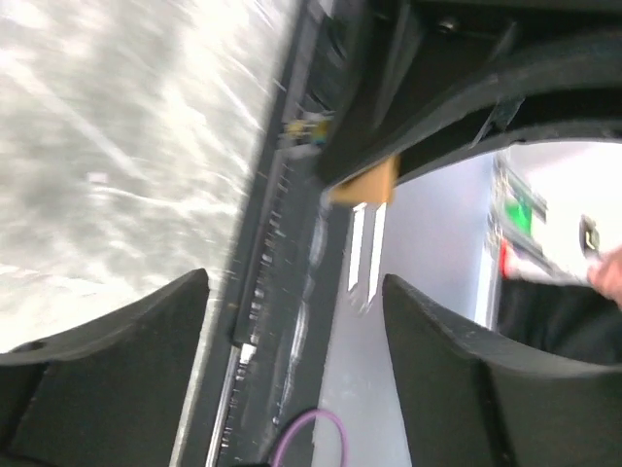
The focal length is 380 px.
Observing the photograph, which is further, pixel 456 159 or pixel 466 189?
pixel 466 189

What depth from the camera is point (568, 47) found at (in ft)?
0.326

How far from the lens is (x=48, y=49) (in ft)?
0.926

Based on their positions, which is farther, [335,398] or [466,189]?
[466,189]

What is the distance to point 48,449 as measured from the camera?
0.064 meters

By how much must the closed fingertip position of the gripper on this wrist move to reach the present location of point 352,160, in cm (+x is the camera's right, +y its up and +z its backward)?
(2.3, 4.9, -0.6)

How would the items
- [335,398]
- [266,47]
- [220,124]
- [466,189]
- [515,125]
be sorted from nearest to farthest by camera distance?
[515,125]
[220,124]
[266,47]
[335,398]
[466,189]

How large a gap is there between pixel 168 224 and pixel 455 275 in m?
0.510

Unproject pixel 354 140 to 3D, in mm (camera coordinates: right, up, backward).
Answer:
(18, 39, -156)

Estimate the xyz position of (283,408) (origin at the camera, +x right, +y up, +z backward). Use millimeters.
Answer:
(-29, -188, -415)

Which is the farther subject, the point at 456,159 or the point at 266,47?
the point at 266,47

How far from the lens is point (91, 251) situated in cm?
30.0

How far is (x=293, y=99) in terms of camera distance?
439 millimetres

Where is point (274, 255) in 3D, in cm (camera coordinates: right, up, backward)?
(-3.8, -2.1, -41.4)

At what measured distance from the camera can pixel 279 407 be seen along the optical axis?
412 millimetres

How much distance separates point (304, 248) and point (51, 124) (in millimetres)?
265

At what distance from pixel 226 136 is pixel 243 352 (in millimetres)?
219

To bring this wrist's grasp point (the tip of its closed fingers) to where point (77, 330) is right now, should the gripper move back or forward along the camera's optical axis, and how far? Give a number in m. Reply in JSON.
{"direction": "back", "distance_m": 0.062}

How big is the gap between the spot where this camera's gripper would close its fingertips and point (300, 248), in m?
0.288

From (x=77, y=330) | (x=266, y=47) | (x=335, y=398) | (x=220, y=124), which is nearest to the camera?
(x=77, y=330)

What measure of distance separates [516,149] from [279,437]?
76.4 cm

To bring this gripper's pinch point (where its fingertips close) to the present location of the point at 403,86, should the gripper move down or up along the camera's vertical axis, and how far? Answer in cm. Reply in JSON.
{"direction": "up", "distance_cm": 7.4}

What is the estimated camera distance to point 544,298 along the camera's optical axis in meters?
0.897

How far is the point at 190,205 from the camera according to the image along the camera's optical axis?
0.354 metres

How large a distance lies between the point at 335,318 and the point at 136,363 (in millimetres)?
395

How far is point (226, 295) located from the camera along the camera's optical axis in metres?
0.379

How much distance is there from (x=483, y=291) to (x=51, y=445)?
78.0 centimetres
